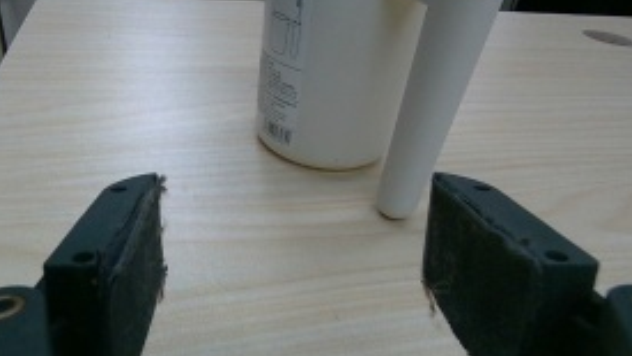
Find the depth of the mug at (332, 44). Measure in centimeters. Round it. around 20 centimetres
depth of the spot at (295, 40)
Measure in centimeters. Round it. around 21 centimetres
Is the spot at (628, 320) further away from the camera than the spot at (575, 226)? no
